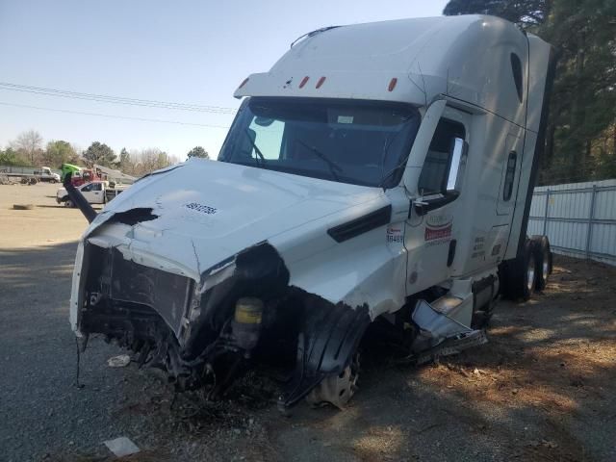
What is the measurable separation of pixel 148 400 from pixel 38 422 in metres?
0.82

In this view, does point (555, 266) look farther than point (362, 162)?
Yes

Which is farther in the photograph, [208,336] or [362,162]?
[362,162]

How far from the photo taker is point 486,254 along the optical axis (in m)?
6.54

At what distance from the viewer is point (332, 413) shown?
4379 millimetres

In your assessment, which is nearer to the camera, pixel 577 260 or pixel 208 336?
pixel 208 336

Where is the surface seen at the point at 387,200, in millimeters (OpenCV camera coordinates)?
(651, -249, 4422)

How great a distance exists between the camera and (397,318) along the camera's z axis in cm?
498

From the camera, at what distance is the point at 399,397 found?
4.78 meters

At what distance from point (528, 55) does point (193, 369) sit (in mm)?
5916

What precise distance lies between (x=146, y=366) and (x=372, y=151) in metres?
2.62

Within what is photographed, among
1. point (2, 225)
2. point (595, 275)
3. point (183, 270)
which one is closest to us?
point (183, 270)

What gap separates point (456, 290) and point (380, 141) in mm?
2048

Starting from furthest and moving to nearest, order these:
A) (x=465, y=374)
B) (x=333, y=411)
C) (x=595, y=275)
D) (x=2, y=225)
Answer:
(x=2, y=225), (x=595, y=275), (x=465, y=374), (x=333, y=411)

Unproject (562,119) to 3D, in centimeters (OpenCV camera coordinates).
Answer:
(1066, -466, 2258)

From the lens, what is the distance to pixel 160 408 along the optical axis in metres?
4.34

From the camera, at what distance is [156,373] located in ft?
14.0

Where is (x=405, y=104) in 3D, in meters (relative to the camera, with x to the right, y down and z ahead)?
(0.88, -1.14, 4.84)

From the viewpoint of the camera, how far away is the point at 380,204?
14.3ft

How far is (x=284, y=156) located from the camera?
508 centimetres

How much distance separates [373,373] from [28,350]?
3.64 meters

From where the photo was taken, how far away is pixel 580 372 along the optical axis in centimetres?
577

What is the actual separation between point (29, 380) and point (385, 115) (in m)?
4.04
